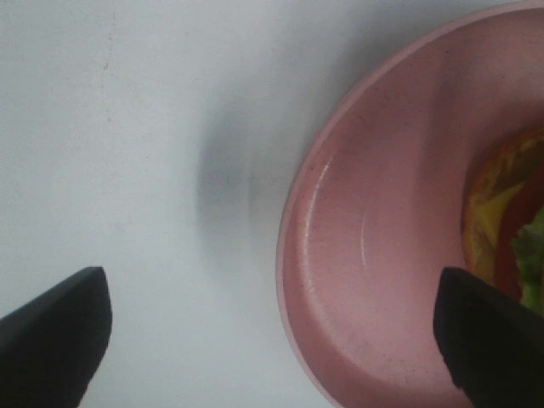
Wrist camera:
**Question:** Would a 7.3 in advance of the TCP along its approach vector fall short of the pink plate at (371, 233)? Yes or no?
**Answer:** No

**Question:** Sideways, where's the burger at (505, 235) compared to the fingertips? Report lengths in inches.
**Answer:** Right 3.5 in

**Question:** With respect to the gripper, is the pink plate at (371, 233) located on the left or on the right?
**Answer:** Right

